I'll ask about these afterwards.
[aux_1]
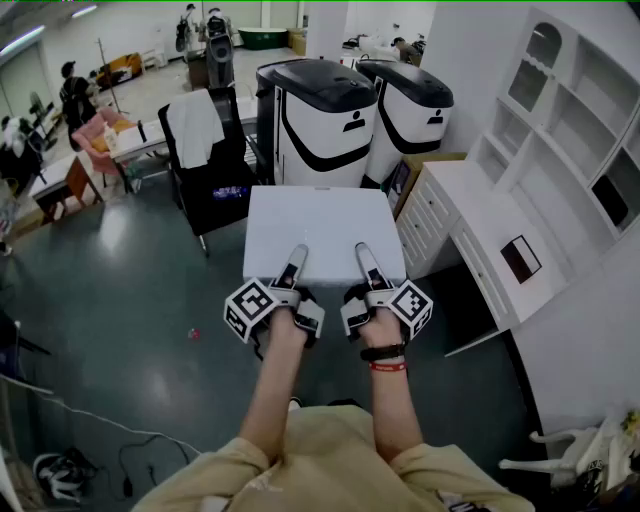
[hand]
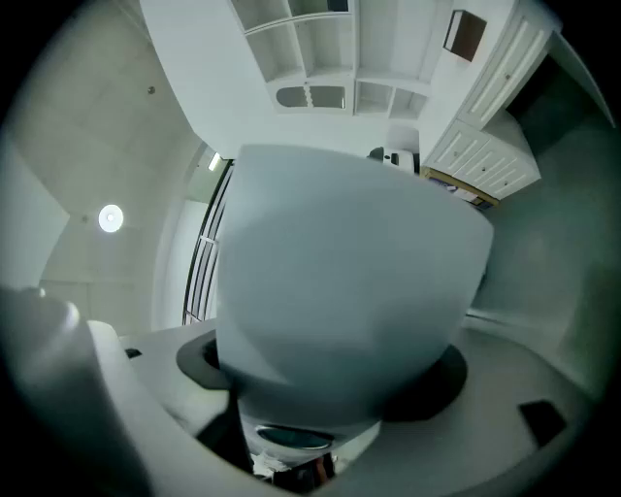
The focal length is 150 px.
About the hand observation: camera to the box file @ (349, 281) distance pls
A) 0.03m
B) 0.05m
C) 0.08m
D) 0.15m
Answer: B) 0.05m
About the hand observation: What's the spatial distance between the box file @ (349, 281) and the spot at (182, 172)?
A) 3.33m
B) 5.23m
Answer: A) 3.33m
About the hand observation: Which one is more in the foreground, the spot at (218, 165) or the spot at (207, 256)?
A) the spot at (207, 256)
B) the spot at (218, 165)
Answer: A) the spot at (207, 256)
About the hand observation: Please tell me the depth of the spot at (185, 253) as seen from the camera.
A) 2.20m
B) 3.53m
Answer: A) 2.20m
